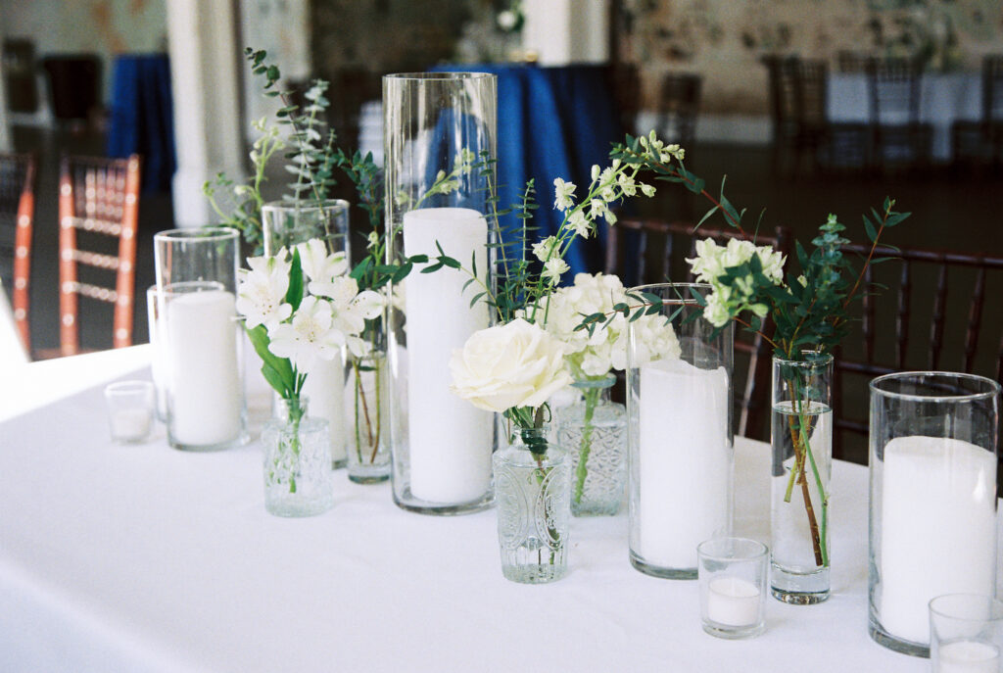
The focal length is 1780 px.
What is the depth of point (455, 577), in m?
1.21
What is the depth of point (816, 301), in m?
1.10
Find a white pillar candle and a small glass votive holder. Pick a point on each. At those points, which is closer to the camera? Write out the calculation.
White pillar candle: at (429, 354), depth ≈ 128.9 cm
Small glass votive holder: at (733, 586), depth ≈ 111.1 cm
Comparison: 111.1 < 128.9
Closer: small glass votive holder
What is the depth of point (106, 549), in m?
1.27
